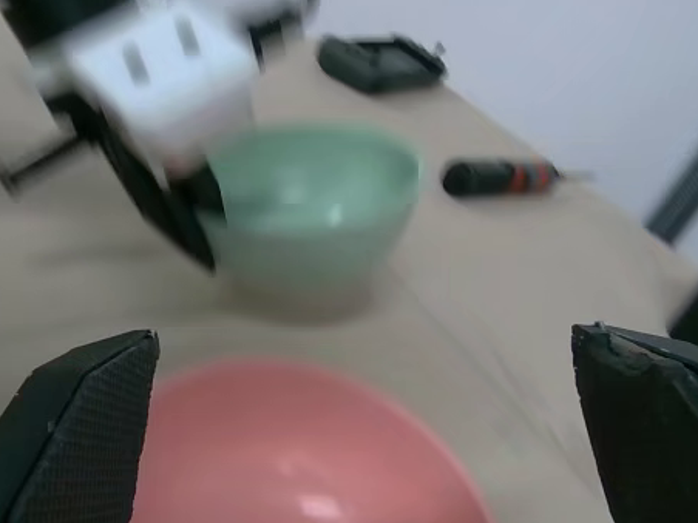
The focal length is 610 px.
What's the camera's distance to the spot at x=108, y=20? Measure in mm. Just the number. 220
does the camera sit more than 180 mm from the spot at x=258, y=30 Yes.
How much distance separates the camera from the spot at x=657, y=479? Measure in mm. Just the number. 76
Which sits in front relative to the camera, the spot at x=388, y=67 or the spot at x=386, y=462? spot at x=386, y=462
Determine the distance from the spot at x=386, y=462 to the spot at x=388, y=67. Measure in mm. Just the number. 581
